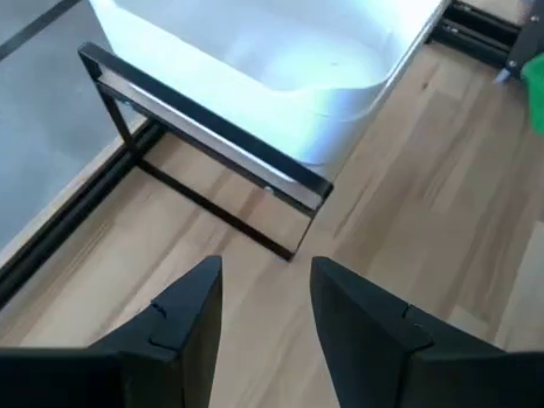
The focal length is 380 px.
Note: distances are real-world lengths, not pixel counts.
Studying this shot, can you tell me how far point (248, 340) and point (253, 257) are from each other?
8.2cm

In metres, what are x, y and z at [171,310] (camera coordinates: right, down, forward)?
(-0.019, 0.020, 0.070)

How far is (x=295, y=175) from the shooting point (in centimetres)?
23.3

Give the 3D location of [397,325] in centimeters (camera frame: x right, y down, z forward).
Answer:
(2.2, 2.2, 6.9)

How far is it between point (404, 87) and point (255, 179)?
34.2cm

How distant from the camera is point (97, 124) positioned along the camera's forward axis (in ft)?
4.897

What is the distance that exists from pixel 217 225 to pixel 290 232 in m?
0.079

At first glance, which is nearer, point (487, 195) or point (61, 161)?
point (487, 195)

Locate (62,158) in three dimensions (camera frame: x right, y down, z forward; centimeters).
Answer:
(-81.4, -17.8, 140.4)

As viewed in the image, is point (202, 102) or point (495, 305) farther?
point (495, 305)

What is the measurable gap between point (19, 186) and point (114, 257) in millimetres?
1243

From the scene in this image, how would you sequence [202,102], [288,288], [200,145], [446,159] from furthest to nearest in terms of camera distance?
1. [446,159]
2. [288,288]
3. [200,145]
4. [202,102]

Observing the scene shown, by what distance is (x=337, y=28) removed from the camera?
32.7 cm

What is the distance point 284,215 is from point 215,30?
197 millimetres

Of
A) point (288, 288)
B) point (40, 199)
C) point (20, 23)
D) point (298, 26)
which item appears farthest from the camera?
point (20, 23)

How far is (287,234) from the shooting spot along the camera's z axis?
407 millimetres

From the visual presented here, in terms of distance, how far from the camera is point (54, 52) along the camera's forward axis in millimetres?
1650

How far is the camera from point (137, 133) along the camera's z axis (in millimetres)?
418

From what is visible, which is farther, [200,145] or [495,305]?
[495,305]

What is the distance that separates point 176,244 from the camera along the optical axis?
0.386m

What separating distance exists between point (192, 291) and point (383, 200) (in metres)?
0.388

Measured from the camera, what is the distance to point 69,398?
33 millimetres

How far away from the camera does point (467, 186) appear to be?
461 millimetres
